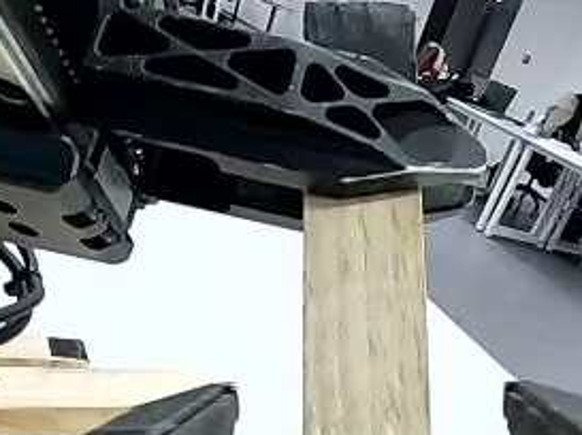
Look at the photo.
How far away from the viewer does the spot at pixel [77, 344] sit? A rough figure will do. 16 inches
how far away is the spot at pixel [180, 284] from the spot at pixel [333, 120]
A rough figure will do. 16 inches
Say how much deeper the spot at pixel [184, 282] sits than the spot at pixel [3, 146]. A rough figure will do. 16 inches
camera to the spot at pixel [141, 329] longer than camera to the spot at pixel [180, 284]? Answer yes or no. no
